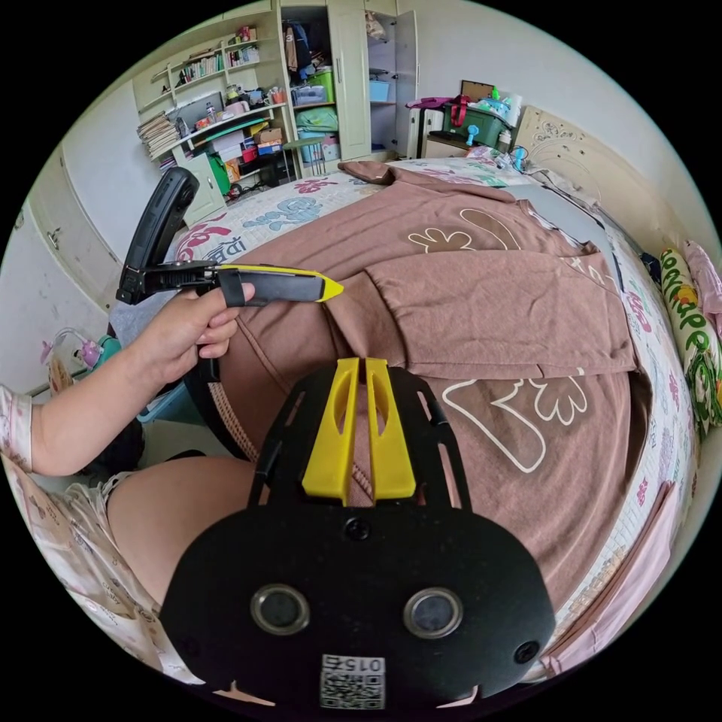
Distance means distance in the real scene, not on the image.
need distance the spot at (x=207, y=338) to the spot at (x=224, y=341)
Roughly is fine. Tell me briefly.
The distance is about 4 centimetres.

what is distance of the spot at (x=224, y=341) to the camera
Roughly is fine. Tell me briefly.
I'd estimate 40 centimetres.

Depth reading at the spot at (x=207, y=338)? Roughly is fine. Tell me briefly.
Close to 37 centimetres.

